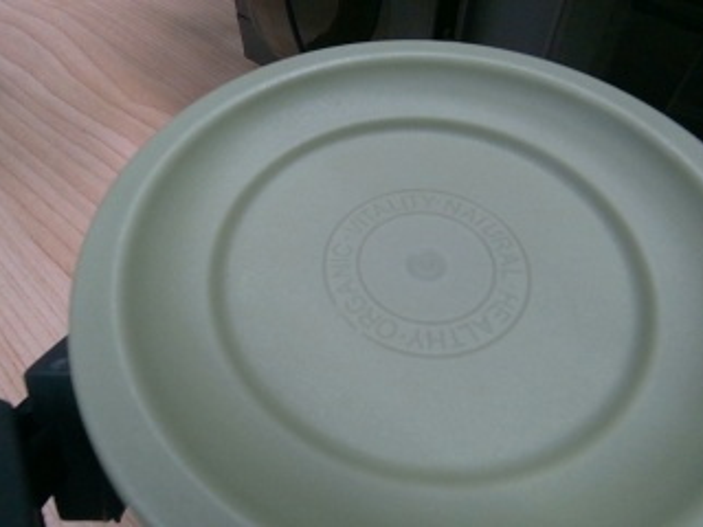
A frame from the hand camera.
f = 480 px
From where the picture was taken, the point at (132, 71) is about 24 cm away.
From where the picture was taken, the point at (80, 216) is about 18 cm away.
From where the picture was taken, the point at (38, 268) is about 16 cm away.
From where the picture was taken, the point at (649, 47) is about 10 cm away.
From where the picture was taken, the point at (42, 334) is about 15 cm away.
From where the picture was taken, the point at (534, 25) is about 12 cm away.
The distance separating the point at (143, 108) and the point at (80, 216) is roughly 7 cm.
